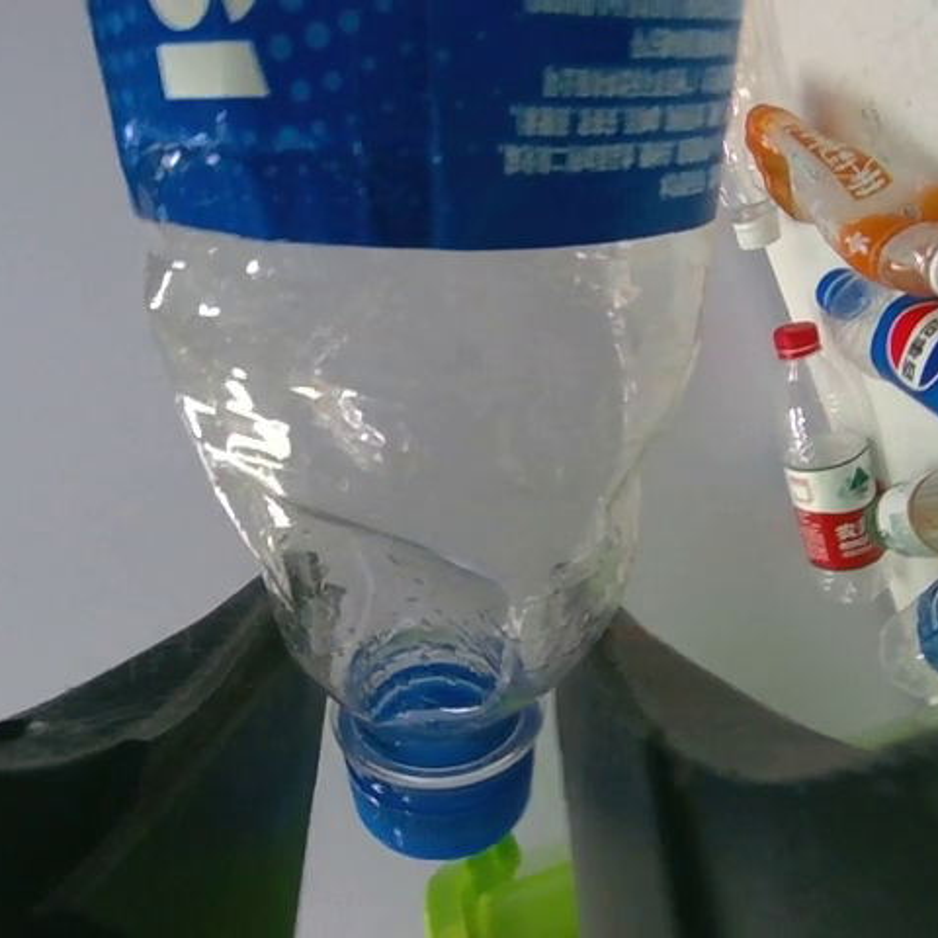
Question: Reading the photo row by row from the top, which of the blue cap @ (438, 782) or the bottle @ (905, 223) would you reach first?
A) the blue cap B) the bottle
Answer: B

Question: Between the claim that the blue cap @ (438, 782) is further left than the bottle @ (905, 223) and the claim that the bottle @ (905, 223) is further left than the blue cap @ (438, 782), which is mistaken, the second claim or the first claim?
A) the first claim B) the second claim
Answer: B

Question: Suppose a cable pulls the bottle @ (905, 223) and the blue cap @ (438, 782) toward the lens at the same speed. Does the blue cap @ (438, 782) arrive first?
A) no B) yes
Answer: B

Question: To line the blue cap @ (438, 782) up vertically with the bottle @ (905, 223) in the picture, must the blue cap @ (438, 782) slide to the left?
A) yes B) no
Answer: B

